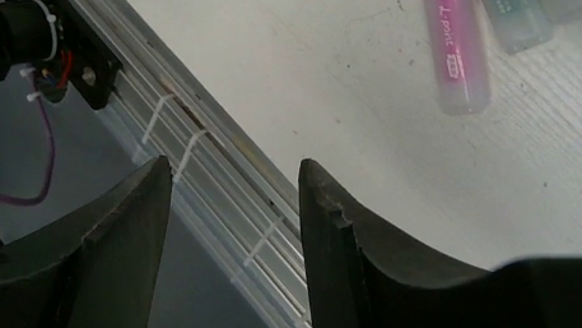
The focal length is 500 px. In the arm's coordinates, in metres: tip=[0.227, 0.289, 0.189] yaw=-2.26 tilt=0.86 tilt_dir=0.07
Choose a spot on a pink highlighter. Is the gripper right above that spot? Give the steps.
Pink highlighter: pixel (460, 60)
Going straight down, the gripper lands at: (434, 74)
Offset right in the image ≈ 0.015 m
Offset up in the image ≈ 0.011 m
Image right, in the arm's axes = (cos(yaw), sin(yaw)) = (cos(-2.26), sin(-2.26)) = (-0.636, -0.772)
Image up, in the arm's axes = (-sin(yaw), cos(yaw)) = (0.772, -0.636)
Move = offset right × image right + offset up × image up = 0.015 × (-0.636, -0.772) + 0.011 × (0.772, -0.636) = (-0.001, -0.019) m
Target = tip + move = (0.227, 0.289) + (-0.001, -0.019) = (0.226, 0.270) m
Length of the move = √((-0.001)² + (-0.019)²) = 0.019 m
Lined up (within 0.02 m)? 0.019 < 0.02, so yes
